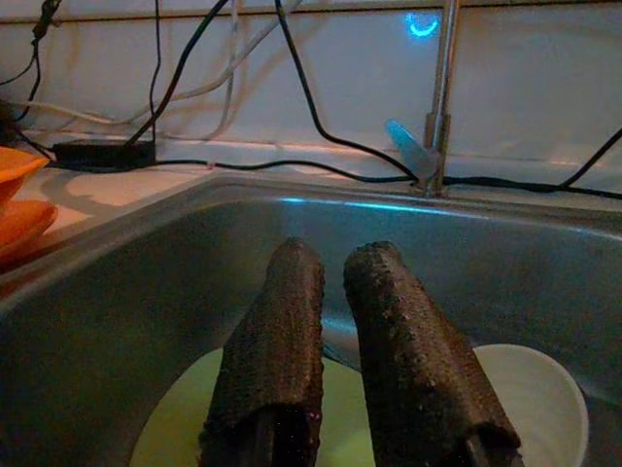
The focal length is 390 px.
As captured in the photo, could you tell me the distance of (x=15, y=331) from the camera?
22.5 centimetres

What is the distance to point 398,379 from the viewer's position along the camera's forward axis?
2.47 inches

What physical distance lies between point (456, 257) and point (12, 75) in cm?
71.2

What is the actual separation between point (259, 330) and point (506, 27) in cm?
46.0

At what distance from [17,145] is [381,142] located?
0.58 m

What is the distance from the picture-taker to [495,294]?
39.8cm

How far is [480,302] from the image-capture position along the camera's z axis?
15.95 inches

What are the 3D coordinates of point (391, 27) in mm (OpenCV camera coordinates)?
(89, -223, 428)

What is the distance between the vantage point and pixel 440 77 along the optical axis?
395mm

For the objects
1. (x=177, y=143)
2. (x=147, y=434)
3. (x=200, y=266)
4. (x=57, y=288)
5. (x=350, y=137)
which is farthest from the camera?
(x=177, y=143)

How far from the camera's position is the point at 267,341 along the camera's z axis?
64mm

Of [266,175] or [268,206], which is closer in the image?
[268,206]

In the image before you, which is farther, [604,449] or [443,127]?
[443,127]

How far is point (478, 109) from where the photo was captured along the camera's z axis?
1.447 ft

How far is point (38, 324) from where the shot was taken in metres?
0.24

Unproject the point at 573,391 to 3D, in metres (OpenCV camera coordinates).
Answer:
(0.173, 0.106, 0.255)

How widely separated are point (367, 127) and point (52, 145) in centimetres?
50.1

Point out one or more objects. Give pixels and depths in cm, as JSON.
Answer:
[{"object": "white dish", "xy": [530, 404], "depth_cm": 27.2}]
